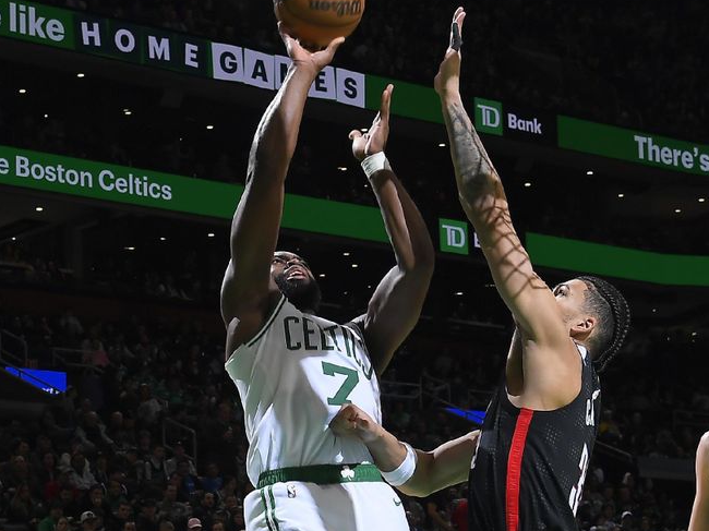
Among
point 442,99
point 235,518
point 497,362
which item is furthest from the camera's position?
point 497,362

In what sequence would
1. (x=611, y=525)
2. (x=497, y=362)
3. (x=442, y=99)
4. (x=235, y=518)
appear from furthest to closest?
(x=497, y=362) → (x=611, y=525) → (x=235, y=518) → (x=442, y=99)

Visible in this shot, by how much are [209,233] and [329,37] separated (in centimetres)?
2269

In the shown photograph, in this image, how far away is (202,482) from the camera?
685 inches

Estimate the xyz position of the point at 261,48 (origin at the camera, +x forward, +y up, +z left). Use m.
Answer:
(24.38, 3.94, 1.69)

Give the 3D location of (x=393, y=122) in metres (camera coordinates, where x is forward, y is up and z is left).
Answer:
(26.59, 2.83, -0.77)

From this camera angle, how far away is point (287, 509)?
460 centimetres

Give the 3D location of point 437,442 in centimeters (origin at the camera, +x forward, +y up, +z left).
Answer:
(2194, -290, -137)

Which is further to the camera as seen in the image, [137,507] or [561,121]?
[561,121]

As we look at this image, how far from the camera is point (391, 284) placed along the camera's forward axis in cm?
531

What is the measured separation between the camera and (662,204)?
34365 millimetres

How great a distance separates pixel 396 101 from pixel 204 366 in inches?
275

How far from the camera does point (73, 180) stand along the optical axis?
897 inches

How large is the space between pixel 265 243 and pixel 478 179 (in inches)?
32.7

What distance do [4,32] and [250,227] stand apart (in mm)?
18328

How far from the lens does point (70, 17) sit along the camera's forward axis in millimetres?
22347

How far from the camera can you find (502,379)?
4.33 metres

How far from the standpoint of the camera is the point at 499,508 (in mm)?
3995

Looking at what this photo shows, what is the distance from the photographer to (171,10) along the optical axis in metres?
24.5

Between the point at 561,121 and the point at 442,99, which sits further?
the point at 561,121

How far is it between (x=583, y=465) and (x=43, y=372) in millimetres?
17355

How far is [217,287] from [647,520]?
1103cm

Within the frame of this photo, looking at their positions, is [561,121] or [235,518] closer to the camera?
[235,518]
